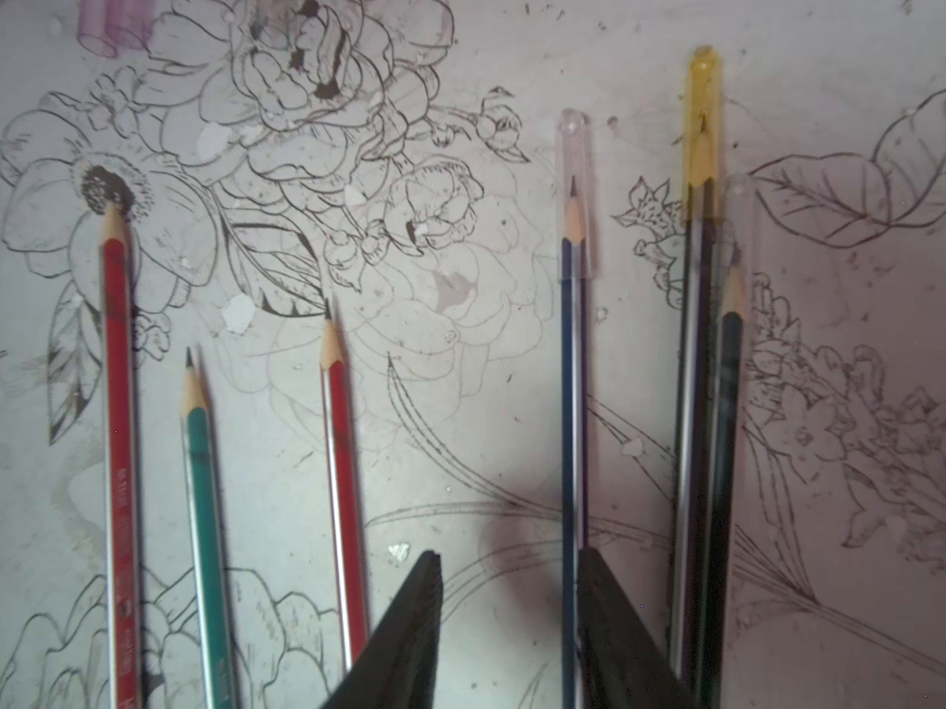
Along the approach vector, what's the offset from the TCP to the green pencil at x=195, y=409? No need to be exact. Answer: 4 centimeters.
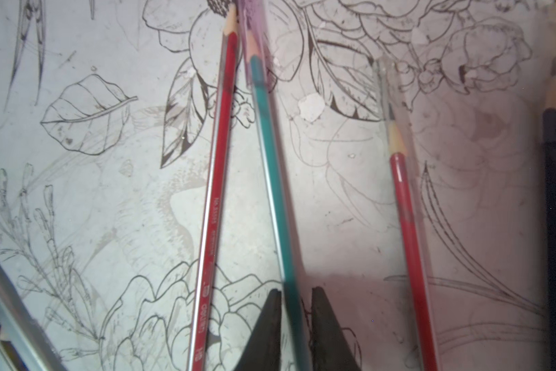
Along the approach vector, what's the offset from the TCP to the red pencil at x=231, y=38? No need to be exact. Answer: 6 centimeters.
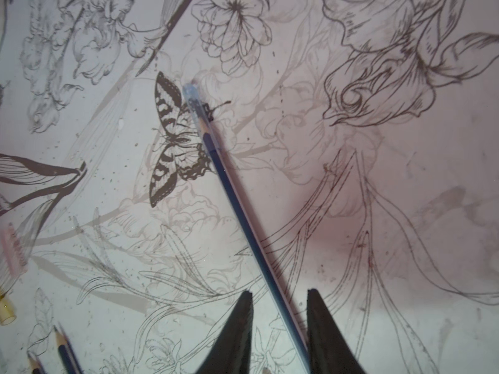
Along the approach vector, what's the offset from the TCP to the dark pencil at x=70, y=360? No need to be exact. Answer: 4 centimeters.
